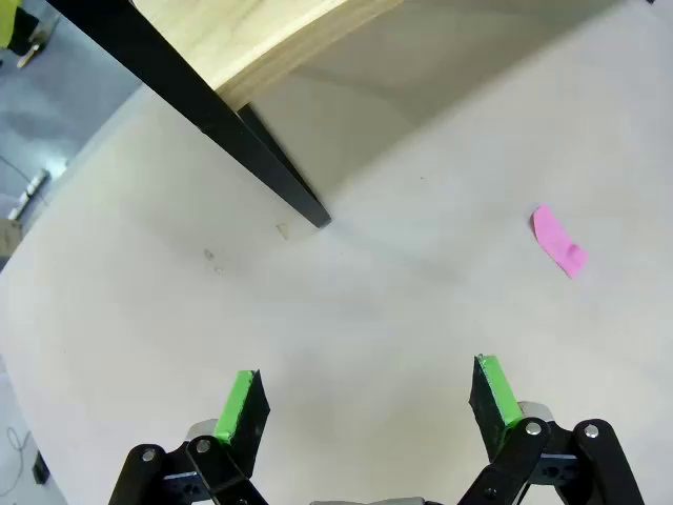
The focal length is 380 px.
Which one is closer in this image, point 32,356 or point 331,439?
point 331,439

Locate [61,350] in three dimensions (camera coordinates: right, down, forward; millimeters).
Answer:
(-266, 87, 287)

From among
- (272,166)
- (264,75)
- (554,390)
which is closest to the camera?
(264,75)

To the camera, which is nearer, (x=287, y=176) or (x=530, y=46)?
(x=287, y=176)

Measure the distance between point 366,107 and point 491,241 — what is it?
0.417ft

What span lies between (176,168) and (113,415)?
21.6 centimetres

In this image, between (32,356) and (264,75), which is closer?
(264,75)

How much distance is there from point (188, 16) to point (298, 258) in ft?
0.564

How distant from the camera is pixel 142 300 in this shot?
274 mm

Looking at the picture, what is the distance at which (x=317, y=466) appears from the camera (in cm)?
23.4

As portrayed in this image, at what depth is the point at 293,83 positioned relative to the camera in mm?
272

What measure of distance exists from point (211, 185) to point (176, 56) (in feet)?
0.680

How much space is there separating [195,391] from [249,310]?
0.251 ft

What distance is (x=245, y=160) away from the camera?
13.2 cm

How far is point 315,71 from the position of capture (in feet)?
0.888

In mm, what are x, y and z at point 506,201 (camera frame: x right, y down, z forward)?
(107, -38, 233)

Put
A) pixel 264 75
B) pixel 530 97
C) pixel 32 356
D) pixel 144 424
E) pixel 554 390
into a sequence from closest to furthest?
1. pixel 264 75
2. pixel 554 390
3. pixel 530 97
4. pixel 144 424
5. pixel 32 356

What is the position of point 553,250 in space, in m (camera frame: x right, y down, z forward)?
(0.137, -0.006, 0.222)

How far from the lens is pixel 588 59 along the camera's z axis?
9.09 inches

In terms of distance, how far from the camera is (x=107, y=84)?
1465mm

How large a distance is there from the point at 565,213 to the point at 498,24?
0.161m

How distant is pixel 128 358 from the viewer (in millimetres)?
270

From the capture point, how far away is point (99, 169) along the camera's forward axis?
0.302 metres
